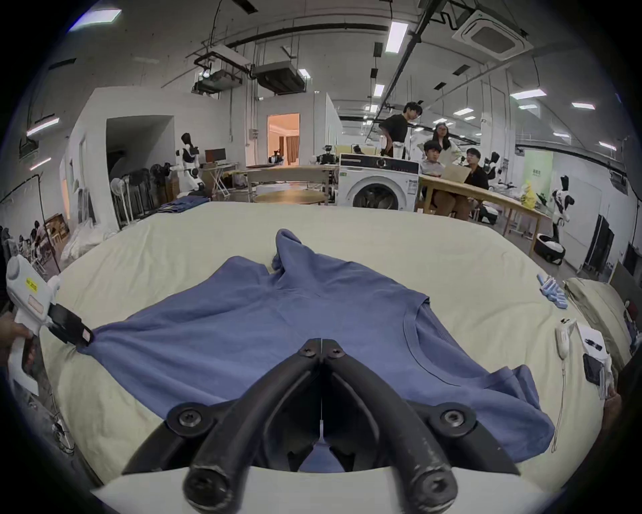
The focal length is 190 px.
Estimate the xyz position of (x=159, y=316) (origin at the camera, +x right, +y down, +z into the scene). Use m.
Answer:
(-0.274, 0.101, 0.237)

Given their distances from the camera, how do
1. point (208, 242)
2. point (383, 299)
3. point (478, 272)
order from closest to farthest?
point (383, 299), point (478, 272), point (208, 242)

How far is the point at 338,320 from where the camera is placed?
270 millimetres

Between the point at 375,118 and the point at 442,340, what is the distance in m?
8.824

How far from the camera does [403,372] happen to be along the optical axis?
0.631 ft

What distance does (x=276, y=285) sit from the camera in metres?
0.329

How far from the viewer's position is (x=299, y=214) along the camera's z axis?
0.773 meters

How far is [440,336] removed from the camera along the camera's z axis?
0.230 m

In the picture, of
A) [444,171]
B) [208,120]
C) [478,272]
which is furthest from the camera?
[208,120]

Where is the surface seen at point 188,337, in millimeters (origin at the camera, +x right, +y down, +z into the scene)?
(-193, 117, 217)

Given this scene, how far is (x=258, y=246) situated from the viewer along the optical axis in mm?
490

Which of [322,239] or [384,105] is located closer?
[322,239]

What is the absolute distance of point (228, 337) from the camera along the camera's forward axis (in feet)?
0.754

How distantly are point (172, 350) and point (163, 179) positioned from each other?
15.849 ft

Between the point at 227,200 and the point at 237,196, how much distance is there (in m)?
0.361

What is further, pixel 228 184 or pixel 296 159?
pixel 296 159

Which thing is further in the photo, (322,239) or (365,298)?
(322,239)

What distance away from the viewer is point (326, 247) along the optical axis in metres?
0.493

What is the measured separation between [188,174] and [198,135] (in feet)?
7.059

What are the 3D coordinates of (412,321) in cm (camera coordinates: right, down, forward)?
(13.6, 9.5, 25.1)

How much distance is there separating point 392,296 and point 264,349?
212 mm

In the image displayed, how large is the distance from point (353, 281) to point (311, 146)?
6266 mm

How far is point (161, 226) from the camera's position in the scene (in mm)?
635
